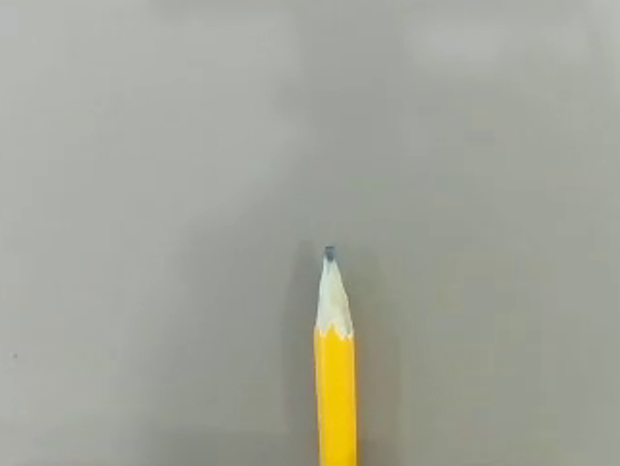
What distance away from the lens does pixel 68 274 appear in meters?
0.140

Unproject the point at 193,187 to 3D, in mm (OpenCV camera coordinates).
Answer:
(-22, -9, 134)

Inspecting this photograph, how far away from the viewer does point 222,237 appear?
13.6cm

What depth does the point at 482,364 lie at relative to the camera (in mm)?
135

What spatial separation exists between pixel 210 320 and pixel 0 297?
48mm

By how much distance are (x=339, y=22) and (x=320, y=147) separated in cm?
2.4

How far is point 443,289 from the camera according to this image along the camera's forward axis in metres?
0.133

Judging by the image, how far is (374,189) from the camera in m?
0.131

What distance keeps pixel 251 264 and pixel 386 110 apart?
39 millimetres

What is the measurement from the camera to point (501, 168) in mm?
128

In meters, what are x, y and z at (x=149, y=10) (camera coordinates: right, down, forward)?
(-0.031, -0.043, 0.128)

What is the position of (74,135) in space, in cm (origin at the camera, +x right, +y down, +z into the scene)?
(-4.7, -2.0, 13.4)

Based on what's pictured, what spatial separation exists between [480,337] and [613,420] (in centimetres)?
3.6

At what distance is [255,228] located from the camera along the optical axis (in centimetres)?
13.5

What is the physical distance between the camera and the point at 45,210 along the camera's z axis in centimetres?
13.8

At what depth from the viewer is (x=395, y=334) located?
0.136m

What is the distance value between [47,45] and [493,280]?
0.100m

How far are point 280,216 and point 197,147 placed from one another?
2.1 centimetres
